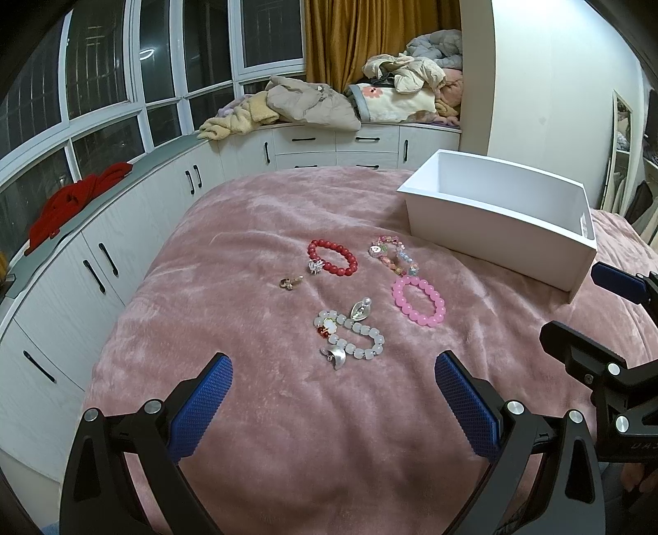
Input: The surface at (397, 76) — depth in centimeters? Answer in JSON.
Output: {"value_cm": 96.0}
Input: Along the viewing direction, how far away is the white open bin at (499, 214) in centimeters? Answer in JSON.
Output: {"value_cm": 24.7}
Input: Hey, which is nearer the camera, the bed at (247, 231) or the surface at (277, 450)? Answer in JSON.
Output: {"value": "surface at (277, 450)"}
Input: depth of the surface at (305, 116)
Report lengths in centimeters. Answer in JSON.
Output: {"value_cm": 107.6}
